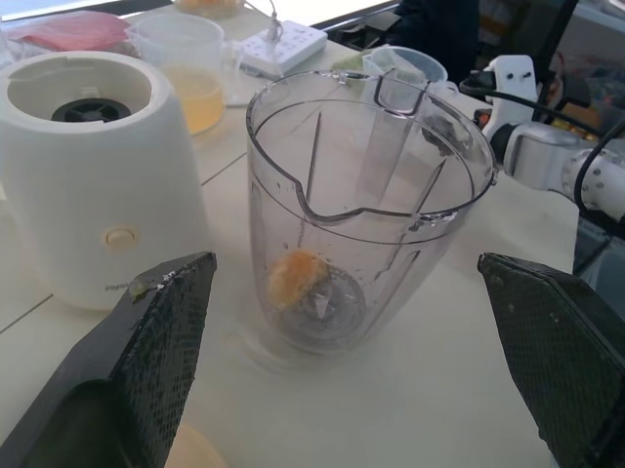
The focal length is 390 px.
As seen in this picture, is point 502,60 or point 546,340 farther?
point 502,60

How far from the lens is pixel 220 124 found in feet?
1.64

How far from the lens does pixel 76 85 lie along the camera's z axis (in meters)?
0.25

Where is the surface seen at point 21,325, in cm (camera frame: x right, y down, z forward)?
(-22.0, 6.9, 28.7)

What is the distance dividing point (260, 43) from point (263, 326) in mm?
481

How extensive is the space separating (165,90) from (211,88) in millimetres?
214

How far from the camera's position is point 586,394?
2.47 inches

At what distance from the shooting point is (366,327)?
265 millimetres

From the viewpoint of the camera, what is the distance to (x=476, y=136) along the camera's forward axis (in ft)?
0.68

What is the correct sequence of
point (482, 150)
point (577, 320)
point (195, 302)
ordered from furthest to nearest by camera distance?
point (482, 150) > point (195, 302) > point (577, 320)

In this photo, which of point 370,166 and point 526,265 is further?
point 370,166

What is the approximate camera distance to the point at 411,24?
1.02m

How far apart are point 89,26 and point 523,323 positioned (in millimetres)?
617

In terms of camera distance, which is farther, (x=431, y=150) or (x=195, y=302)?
(x=431, y=150)

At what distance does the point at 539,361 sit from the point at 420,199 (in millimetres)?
185

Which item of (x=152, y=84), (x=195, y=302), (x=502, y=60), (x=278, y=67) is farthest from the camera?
(x=278, y=67)

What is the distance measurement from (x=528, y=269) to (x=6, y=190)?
11.71 inches

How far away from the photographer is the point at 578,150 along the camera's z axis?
13.44 inches

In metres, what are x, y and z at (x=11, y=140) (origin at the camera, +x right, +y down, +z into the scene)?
(-0.168, -0.053, 0.211)

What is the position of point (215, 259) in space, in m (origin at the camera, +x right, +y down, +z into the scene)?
(-0.025, 0.006, 0.099)

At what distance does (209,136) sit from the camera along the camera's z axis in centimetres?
48.0

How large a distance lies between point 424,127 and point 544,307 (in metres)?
0.19

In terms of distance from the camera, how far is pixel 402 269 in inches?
7.49
